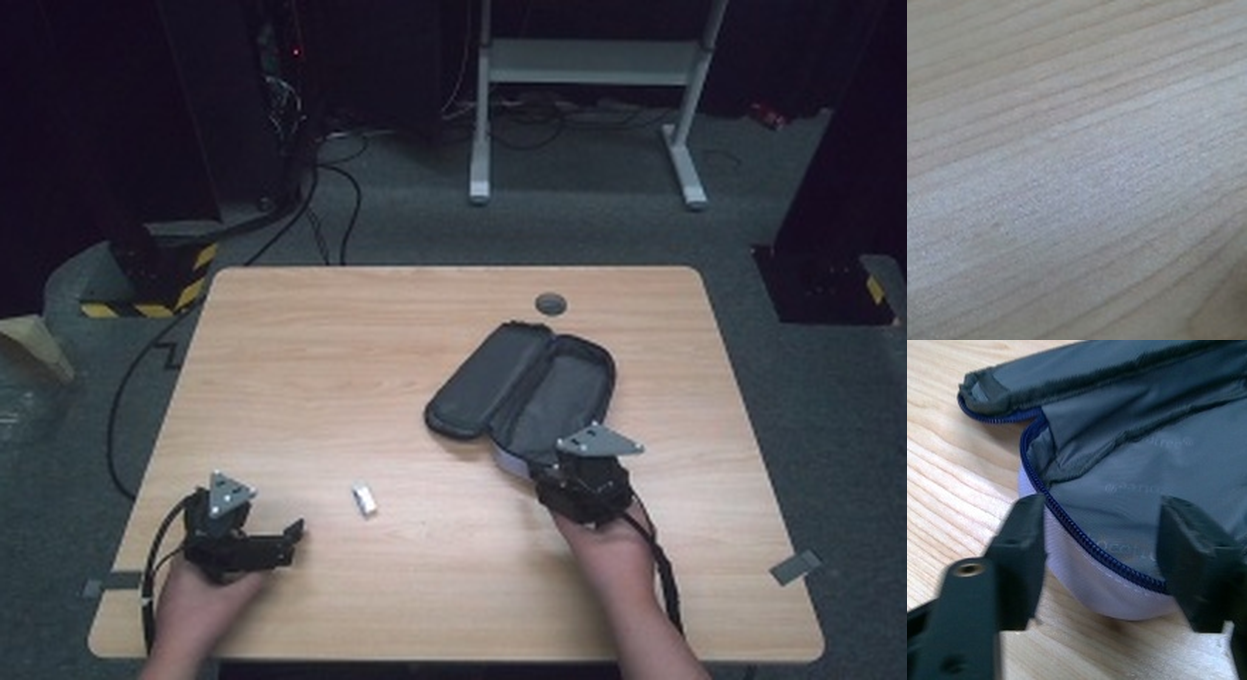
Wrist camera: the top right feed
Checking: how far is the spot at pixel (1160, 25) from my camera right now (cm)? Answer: about 13.9 centimetres
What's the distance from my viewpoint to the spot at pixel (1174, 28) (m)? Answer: about 0.139 metres
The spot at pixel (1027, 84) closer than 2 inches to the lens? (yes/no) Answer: no
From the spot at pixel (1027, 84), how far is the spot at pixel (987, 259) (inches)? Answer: about 1.9 inches
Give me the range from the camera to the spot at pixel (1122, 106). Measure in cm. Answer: about 12.4 centimetres
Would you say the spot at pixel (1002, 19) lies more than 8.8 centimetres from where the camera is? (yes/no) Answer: yes
